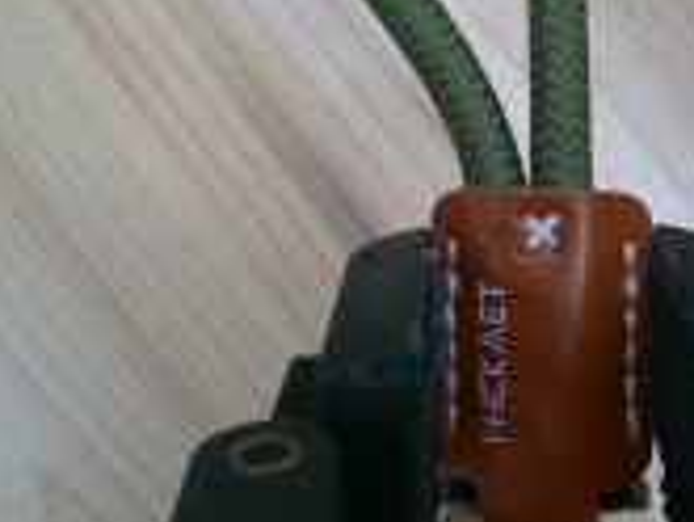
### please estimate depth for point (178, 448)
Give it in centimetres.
Its depth is about 18 centimetres.

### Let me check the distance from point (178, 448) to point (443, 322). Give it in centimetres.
10 centimetres or so.

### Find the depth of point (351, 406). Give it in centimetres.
8 centimetres from the camera.

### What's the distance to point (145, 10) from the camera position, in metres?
0.20 metres.

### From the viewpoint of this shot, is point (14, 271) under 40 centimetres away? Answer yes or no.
Yes

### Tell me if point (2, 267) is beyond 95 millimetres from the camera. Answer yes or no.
Yes

